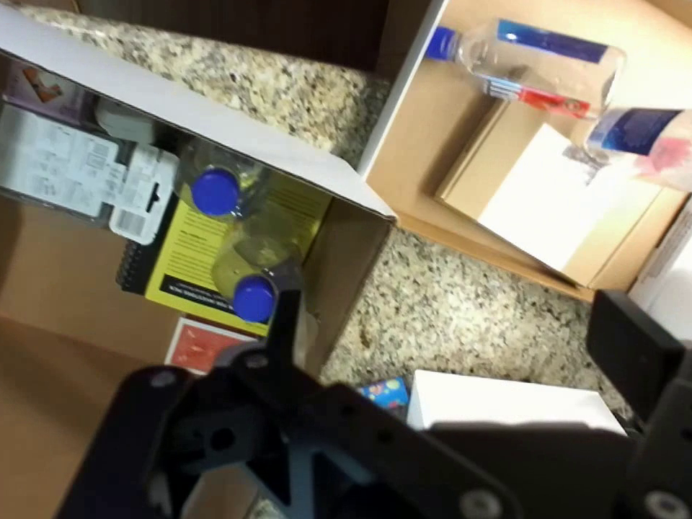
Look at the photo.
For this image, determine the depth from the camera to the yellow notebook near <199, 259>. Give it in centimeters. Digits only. 54.5
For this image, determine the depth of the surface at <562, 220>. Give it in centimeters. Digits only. 60.1
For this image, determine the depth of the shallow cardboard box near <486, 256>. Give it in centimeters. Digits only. 60.1
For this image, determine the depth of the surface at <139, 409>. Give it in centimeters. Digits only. 9.8
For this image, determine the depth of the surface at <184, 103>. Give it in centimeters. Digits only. 39.8
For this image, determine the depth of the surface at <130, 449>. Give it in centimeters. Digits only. 8.8
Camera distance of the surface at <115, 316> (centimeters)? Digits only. 59.3
